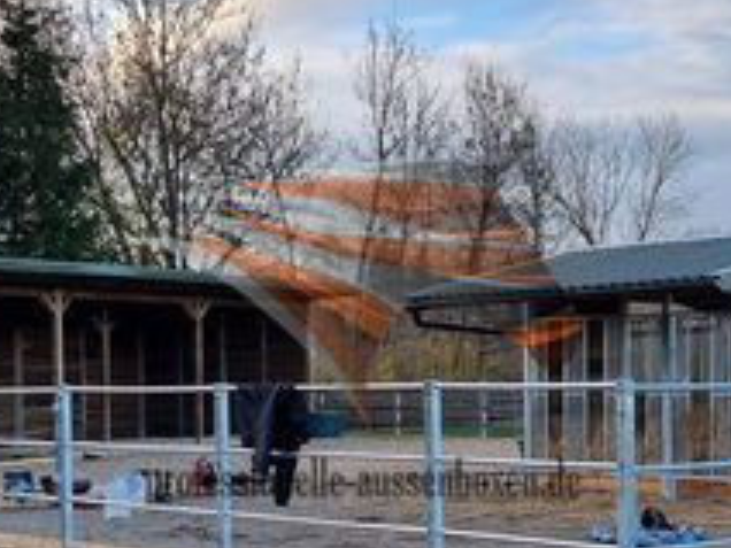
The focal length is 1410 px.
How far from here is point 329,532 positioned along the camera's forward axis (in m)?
10.8

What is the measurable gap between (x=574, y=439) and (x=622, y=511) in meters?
7.81

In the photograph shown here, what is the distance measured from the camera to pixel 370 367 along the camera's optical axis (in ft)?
98.0

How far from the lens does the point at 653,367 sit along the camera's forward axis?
13275 mm

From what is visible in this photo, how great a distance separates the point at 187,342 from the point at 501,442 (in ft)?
26.2

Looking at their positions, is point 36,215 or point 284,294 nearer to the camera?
point 284,294

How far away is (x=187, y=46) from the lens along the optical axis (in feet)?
107

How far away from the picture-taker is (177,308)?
25.2m

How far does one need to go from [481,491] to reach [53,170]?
20741 mm

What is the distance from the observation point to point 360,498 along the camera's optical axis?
44.5 ft

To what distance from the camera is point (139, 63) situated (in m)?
32.5

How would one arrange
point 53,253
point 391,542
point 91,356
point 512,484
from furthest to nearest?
point 53,253, point 91,356, point 512,484, point 391,542

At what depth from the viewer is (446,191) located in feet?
112

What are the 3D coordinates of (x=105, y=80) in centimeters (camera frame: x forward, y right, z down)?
(3322, -586, -437)

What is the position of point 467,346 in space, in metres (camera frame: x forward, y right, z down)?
(30.77, 2.25, 1.59)

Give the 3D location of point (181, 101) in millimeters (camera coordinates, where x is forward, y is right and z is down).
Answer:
(32217, -4039, -3807)

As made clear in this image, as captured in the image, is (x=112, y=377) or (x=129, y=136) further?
(x=129, y=136)

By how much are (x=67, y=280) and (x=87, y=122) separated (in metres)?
13.1

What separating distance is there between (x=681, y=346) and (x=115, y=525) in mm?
5441

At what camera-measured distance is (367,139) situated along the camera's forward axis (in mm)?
35729

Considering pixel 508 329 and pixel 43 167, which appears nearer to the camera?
pixel 508 329

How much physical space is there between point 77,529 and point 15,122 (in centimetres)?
2305

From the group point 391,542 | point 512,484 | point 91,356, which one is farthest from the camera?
point 91,356
